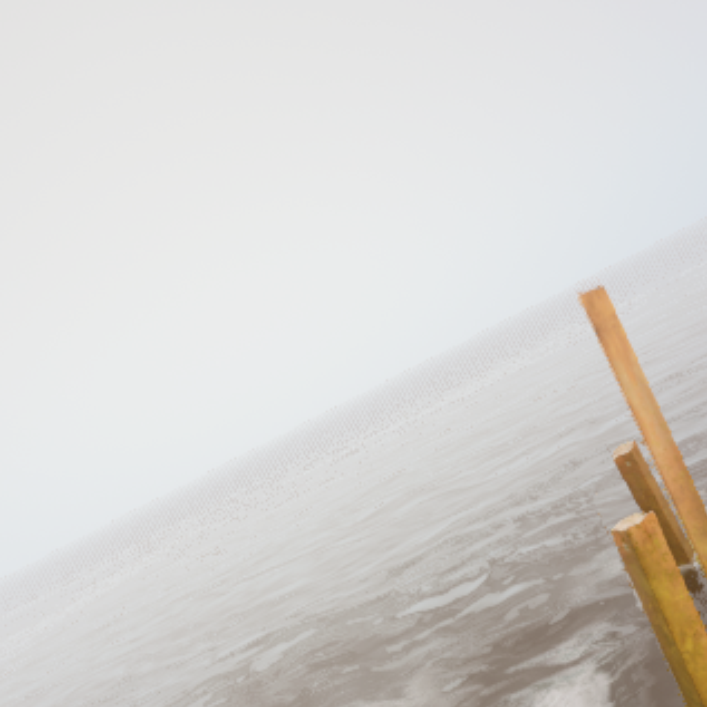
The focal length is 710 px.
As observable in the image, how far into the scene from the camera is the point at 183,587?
4800 centimetres

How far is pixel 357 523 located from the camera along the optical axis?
3809 centimetres

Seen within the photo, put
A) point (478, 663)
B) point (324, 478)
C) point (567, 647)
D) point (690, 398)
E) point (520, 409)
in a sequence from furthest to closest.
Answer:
point (324, 478)
point (520, 409)
point (690, 398)
point (478, 663)
point (567, 647)

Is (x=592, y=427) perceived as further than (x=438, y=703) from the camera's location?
Yes

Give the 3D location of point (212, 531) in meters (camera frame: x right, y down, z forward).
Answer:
(-14.60, 19.41, 77.88)

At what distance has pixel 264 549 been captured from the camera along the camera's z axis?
46073 mm

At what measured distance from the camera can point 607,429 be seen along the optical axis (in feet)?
95.6

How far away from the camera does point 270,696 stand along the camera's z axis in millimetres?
19255

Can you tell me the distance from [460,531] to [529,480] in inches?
157

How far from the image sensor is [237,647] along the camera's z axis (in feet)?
85.3

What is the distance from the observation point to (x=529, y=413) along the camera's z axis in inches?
1750

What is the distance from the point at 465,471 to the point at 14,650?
4820 centimetres

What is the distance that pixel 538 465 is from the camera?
29.4 m

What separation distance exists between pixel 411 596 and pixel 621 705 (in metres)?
11.1

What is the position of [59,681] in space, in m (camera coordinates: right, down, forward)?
(-14.93, 17.06, 38.06)

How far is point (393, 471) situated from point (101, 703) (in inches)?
1028

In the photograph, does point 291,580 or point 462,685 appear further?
point 291,580

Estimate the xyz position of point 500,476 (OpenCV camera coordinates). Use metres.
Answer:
(6.68, 5.56, 31.07)

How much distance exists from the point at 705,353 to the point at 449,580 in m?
20.9

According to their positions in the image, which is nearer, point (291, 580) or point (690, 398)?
point (690, 398)

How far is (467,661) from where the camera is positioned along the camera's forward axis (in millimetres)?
14987

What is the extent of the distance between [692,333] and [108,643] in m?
39.1

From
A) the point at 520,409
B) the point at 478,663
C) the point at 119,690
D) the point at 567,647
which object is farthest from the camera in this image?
the point at 520,409
